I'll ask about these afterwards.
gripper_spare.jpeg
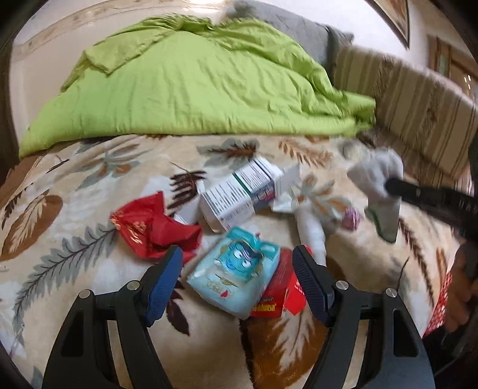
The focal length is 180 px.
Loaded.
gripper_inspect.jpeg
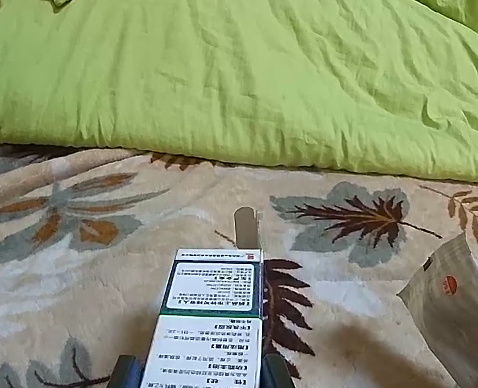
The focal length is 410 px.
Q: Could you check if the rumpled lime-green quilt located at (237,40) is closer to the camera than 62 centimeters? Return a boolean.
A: true
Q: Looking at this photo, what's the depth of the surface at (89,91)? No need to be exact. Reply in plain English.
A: The surface at (89,91) sits 39 centimeters from the camera.
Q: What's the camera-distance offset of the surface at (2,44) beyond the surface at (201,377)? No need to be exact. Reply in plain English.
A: From the camera, the surface at (2,44) is more distant than the surface at (201,377) by 28 centimeters.
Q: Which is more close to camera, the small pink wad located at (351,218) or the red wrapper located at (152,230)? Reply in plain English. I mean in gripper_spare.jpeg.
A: Looking at the small pink wad located at (351,218) and the red wrapper located at (152,230), the camera sits closer to the red wrapper.
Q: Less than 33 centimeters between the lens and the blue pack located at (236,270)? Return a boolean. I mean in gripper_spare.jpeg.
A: true
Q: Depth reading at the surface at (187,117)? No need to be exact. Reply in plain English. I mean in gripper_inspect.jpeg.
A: The photo places the surface at (187,117) at a depth of 41 centimeters.
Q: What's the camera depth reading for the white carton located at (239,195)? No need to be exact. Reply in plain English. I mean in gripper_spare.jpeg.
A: The z-distance from the camera to the white carton located at (239,195) is 18 centimeters.
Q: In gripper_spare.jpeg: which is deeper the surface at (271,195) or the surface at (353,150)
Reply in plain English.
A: When the surface at (271,195) and the surface at (353,150) are compared by camera distance, the farther is the surface at (353,150).
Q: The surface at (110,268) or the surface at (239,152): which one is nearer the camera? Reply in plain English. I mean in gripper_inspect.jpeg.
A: Between the surface at (110,268) and the surface at (239,152), the one closer to the camera is the surface at (110,268).
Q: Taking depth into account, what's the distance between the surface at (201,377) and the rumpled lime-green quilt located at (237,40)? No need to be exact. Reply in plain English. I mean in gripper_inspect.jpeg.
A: The real-world distance between the surface at (201,377) and the rumpled lime-green quilt located at (237,40) is approximately 40 centimeters.
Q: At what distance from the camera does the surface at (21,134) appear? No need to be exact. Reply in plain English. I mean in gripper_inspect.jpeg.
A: The photo places the surface at (21,134) at a depth of 38 centimeters.
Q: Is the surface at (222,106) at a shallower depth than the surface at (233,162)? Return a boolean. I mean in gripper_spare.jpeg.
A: false
